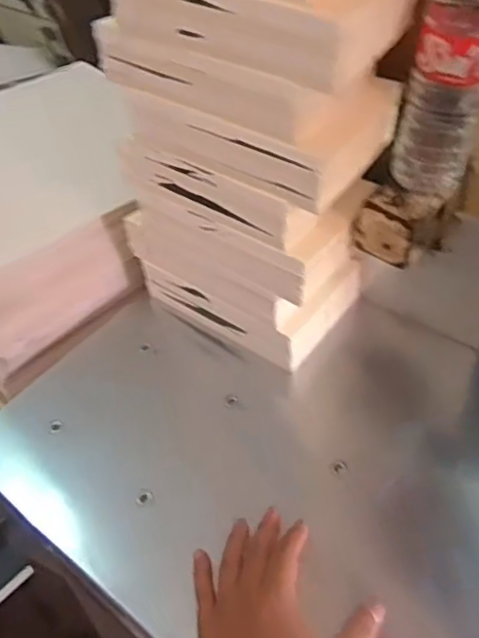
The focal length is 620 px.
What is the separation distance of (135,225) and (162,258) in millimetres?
50

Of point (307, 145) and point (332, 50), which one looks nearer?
point (332, 50)

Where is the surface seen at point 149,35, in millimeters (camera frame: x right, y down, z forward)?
(-79, -250, 514)

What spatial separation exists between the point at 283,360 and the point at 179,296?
147 millimetres

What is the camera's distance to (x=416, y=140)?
56.9 cm

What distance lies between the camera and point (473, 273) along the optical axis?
2.124ft

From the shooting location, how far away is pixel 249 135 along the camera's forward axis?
525 millimetres

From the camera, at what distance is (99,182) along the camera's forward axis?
30.07 inches

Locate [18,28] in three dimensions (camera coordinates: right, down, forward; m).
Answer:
(-0.528, -0.703, 1.404)

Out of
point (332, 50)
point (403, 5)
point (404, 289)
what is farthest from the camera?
point (404, 289)

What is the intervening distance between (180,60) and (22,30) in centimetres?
110.4

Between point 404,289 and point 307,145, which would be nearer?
point 307,145

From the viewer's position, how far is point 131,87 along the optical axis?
1.866 feet

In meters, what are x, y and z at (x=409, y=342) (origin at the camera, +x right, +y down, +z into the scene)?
(0.203, 0.021, 0.759)

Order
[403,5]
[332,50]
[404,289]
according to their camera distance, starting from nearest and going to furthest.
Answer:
1. [332,50]
2. [403,5]
3. [404,289]

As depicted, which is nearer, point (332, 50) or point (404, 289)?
point (332, 50)

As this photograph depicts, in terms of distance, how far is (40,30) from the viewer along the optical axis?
136.4 cm

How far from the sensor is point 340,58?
0.451 metres

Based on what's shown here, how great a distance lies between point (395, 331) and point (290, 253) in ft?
0.792

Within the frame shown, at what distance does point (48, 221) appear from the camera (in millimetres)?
742

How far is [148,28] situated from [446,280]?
40.1cm

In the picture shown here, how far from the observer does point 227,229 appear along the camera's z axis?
0.613 meters

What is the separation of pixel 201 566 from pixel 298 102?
0.393 meters
